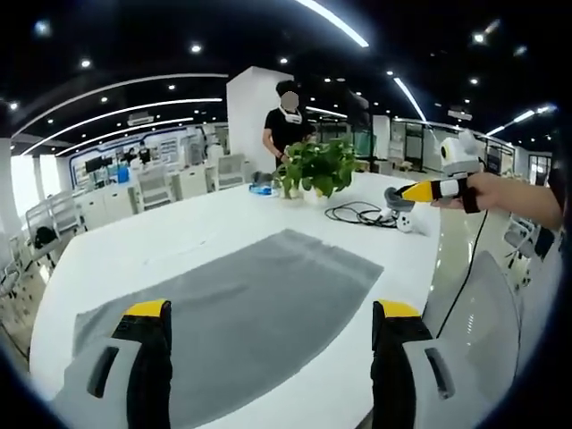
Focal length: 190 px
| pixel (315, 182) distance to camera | 75.6 cm. |
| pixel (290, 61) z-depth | 290.1 cm. |
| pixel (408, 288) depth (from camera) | 33.9 cm. |
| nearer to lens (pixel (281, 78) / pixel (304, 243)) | Pixel (304, 243). |
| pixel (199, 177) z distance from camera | 261.9 cm. |
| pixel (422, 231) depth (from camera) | 56.9 cm. |
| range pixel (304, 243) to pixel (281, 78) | 394.2 cm. |
